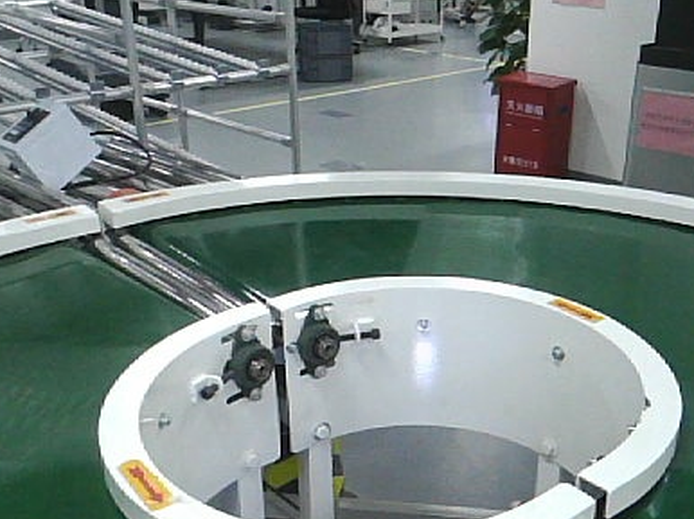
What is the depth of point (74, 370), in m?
1.100
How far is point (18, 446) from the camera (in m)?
0.957
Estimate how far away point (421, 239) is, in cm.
150.6
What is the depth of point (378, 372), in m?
1.292
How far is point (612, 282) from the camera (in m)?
1.323
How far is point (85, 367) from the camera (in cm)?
110.5
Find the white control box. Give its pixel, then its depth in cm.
(51, 140), 191.3 cm
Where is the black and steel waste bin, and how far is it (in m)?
(693, 105), 3.182 m
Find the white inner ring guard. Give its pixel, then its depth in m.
(563, 381), 1.191 m
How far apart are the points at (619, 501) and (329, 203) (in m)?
1.044
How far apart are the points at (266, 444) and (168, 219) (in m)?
0.581
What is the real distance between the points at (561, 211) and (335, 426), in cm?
66.7
